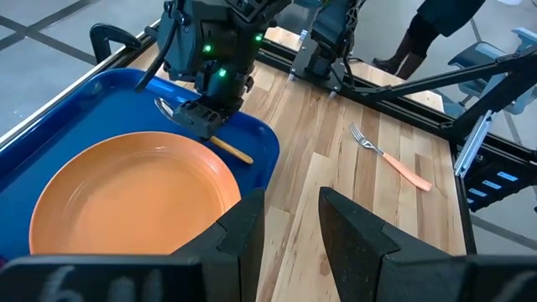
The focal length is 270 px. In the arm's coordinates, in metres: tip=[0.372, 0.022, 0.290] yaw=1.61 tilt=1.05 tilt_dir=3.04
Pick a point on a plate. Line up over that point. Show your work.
Plate: pixel (126, 201)
Where the gripper would land: below the image
Error right in the image ≈ -0.154 m
Error up in the image ≈ 0.134 m
Image right, in the arm's axes = (cos(yaw), sin(yaw)) = (cos(1.61), sin(1.61)) = (-0.039, 0.999)
Image up, in the arm's axes = (-sin(yaw), cos(yaw)) = (-0.999, -0.039)
Move = error right × image right + error up × image up = -0.154 × (-0.039, 0.999) + 0.134 × (-0.999, -0.039) = (-0.128, -0.159) m
Target = tip + move = (0.372, 0.022) + (-0.128, -0.159) = (0.244, -0.137) m
Distance to move = √((-0.128)² + (-0.159)²) = 0.204 m
Already lined up (within 0.02 m)? 0.204 ≥ 0.02, so no
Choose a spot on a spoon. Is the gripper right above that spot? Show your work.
Spoon: pixel (165, 107)
Where the gripper would land: below the image
Error right in the image ≈ -0.135 m
Error up in the image ≈ 0.293 m
Image right, in the arm's axes = (cos(yaw), sin(yaw)) = (cos(1.61), sin(1.61)) = (-0.039, 0.999)
Image up, in the arm's axes = (-sin(yaw), cos(yaw)) = (-0.999, -0.039)
Move = error right × image right + error up × image up = -0.135 × (-0.039, 0.999) + 0.293 × (-0.999, -0.039) = (-0.287, -0.146) m
Target = tip + move = (0.372, 0.022) + (-0.287, -0.146) = (0.085, -0.124) m
Distance to move = √((-0.287)² + (-0.146)²) = 0.322 m
Lined up (within 0.02 m)? 0.322 ≥ 0.02, so no
